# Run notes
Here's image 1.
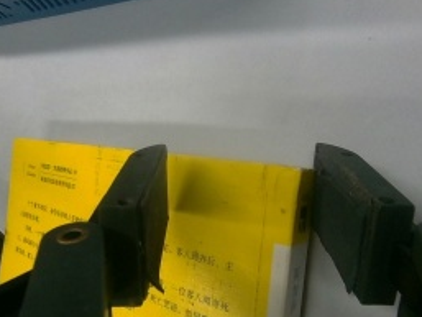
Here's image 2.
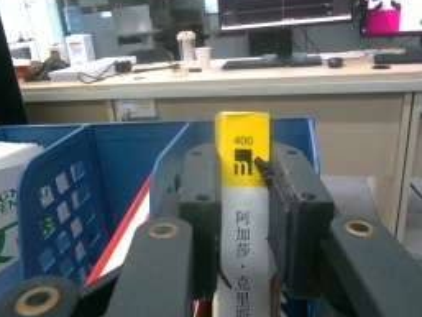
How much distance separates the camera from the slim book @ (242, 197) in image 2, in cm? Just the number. 10.3
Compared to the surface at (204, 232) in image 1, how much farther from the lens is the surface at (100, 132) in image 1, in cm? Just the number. 7.3
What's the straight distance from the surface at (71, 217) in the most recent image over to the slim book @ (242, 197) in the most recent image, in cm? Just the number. 18.7
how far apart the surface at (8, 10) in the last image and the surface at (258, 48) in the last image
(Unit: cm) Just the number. 351.0
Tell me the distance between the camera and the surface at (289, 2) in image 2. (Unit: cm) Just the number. 161.4
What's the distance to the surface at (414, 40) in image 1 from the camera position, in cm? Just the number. 9.9
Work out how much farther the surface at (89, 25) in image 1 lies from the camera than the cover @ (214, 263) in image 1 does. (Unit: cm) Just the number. 8.9
